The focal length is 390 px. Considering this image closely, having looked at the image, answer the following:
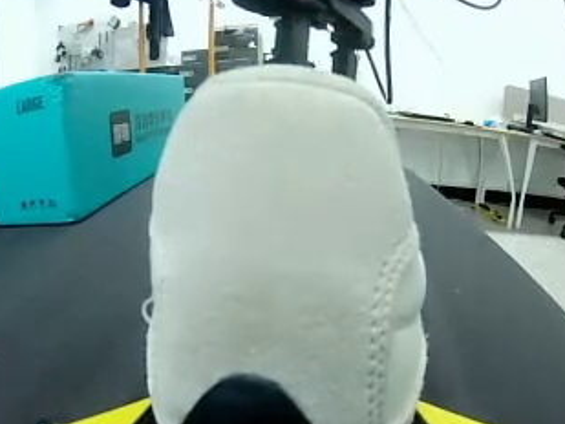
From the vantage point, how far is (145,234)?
0.329 m

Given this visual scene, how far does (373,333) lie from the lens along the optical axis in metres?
0.067

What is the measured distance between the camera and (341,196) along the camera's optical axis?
6.9cm

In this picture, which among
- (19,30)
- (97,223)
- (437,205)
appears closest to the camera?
(97,223)

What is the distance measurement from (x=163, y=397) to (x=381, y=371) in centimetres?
4.6

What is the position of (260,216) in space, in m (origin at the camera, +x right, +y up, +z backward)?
(-0.004, -0.001, -0.069)

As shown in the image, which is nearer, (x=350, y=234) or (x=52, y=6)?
(x=350, y=234)

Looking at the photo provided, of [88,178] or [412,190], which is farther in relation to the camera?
[412,190]

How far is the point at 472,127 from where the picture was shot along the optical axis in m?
2.531

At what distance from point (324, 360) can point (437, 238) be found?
28.7cm

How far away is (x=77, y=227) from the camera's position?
1.158ft

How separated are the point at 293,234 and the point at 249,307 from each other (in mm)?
15

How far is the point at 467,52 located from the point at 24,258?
3.417 meters

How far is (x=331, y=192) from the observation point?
6.9 cm

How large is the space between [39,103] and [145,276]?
227mm

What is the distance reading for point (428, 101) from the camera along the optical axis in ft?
9.796

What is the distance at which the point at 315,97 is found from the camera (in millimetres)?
72

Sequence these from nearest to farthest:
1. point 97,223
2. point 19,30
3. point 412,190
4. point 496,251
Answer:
point 496,251
point 97,223
point 412,190
point 19,30

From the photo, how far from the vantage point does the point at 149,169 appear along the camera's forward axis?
55.1 centimetres

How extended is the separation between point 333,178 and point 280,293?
2.3 centimetres

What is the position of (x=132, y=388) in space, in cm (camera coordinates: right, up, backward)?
(-6.6, -7.5, -14.7)

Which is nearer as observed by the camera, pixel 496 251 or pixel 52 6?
pixel 496 251

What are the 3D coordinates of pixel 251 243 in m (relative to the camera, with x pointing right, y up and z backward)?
(-0.006, -0.006, -0.069)
